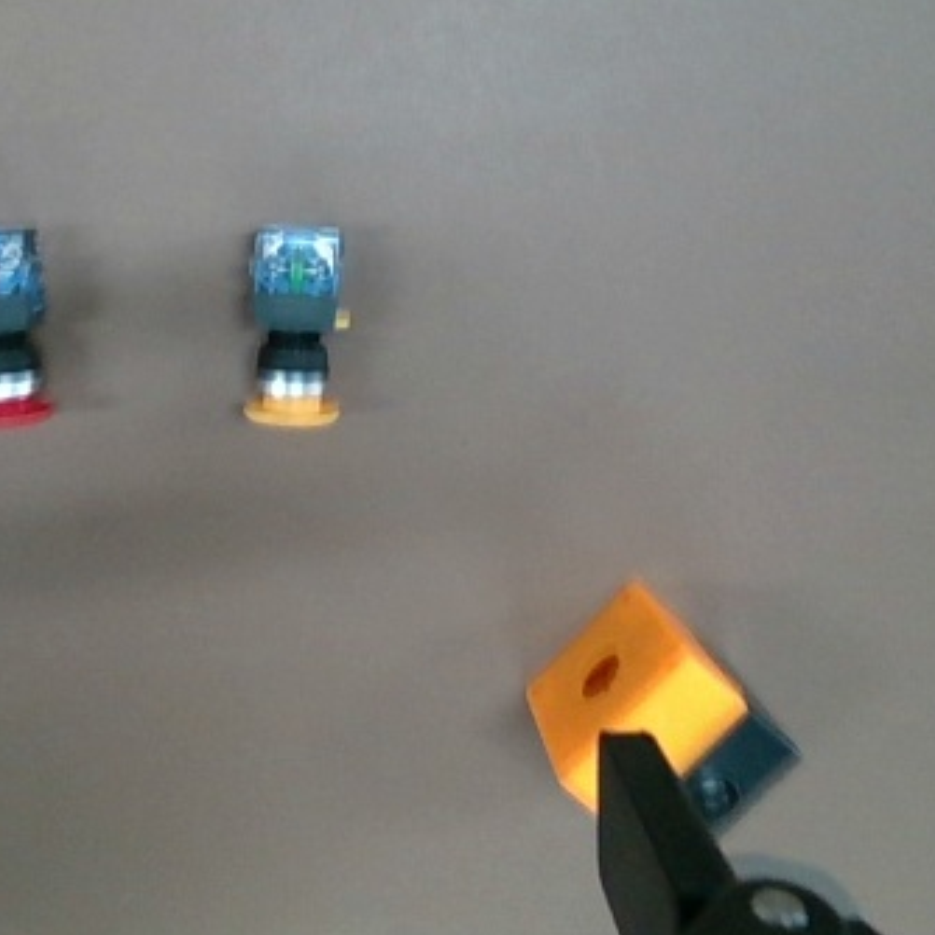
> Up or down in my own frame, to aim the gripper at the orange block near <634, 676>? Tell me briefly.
It's down in the gripper's frame.
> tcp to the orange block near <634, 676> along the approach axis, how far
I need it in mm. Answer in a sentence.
In the gripper's forward direction, the gap from the tips to the orange block near <634, 676> measures 251mm.
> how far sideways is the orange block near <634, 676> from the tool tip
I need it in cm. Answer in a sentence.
Relative to the jaws, the side-to-side position of the orange block near <634, 676> is 12.5cm right.
